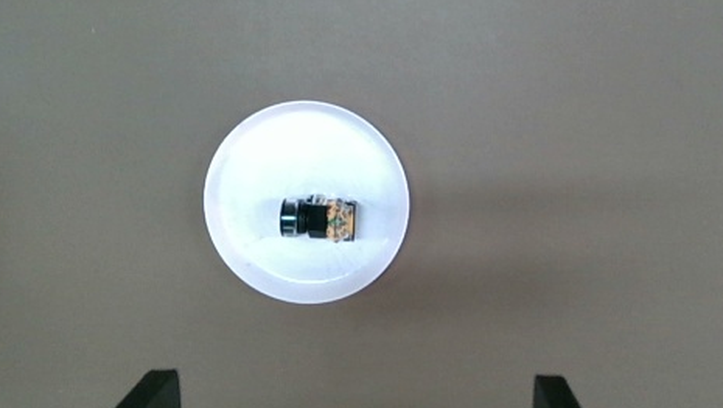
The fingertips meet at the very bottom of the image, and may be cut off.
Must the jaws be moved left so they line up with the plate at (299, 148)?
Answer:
Yes
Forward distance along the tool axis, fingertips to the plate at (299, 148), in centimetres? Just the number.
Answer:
38.8
